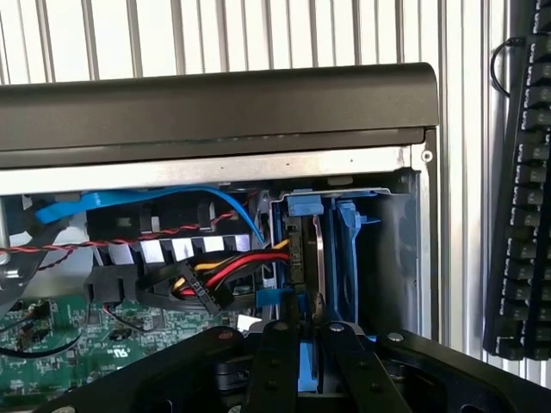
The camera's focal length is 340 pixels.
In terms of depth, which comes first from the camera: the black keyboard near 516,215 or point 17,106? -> point 17,106
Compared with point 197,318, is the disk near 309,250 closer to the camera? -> yes
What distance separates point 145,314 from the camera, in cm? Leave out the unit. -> 31.0
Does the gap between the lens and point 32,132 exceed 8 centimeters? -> yes
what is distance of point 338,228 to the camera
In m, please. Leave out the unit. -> 0.207
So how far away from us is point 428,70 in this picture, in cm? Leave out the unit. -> 14.8
